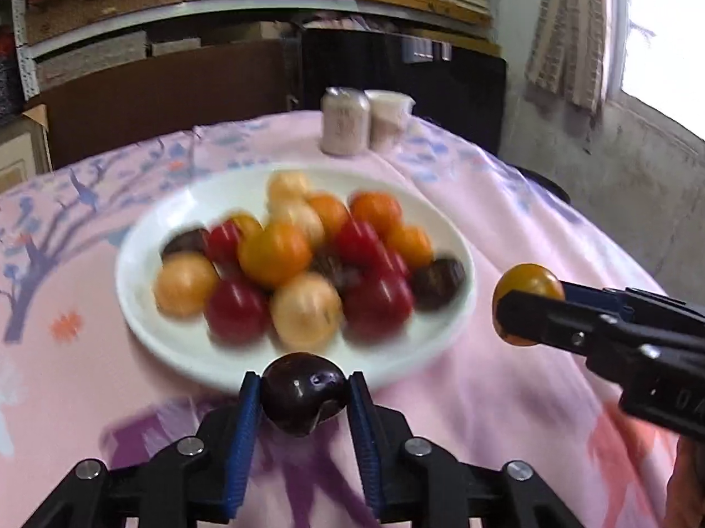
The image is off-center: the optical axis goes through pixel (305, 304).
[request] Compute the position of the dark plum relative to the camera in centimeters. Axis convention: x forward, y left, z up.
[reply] [10.9, 0.0, -3.3]
